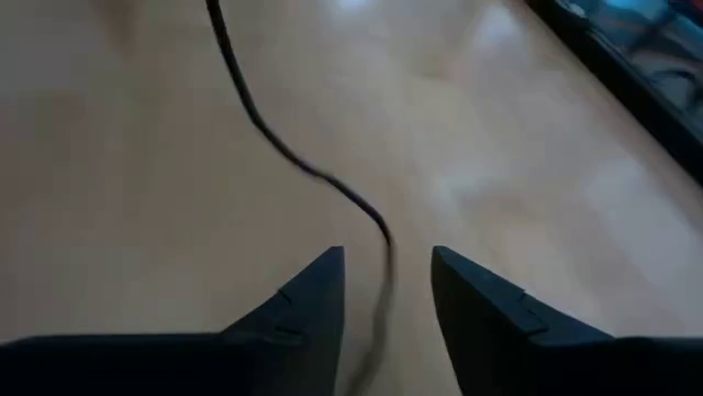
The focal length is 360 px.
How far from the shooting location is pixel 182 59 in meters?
0.160

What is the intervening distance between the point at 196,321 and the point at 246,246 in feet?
0.090

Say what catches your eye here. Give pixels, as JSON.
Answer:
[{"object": "cord", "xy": [257, 119]}]

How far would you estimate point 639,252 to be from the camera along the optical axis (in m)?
0.184

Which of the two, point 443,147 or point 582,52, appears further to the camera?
point 582,52

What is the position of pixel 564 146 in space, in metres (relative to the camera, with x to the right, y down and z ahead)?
(0.131, -0.033, 0.224)

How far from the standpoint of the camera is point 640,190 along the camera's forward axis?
0.728 ft

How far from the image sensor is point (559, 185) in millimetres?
196

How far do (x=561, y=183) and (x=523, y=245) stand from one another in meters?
0.063

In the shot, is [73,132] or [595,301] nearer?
[73,132]

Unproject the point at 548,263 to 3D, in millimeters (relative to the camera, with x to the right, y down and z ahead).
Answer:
(86, 29, 158)

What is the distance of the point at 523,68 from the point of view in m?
0.273

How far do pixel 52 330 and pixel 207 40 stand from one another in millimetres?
140

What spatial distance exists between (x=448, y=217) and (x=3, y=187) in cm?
15.3

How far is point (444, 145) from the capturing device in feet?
0.603

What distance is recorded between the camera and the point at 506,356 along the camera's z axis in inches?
2.49

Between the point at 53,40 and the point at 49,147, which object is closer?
the point at 49,147

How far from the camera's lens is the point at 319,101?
6.81 inches
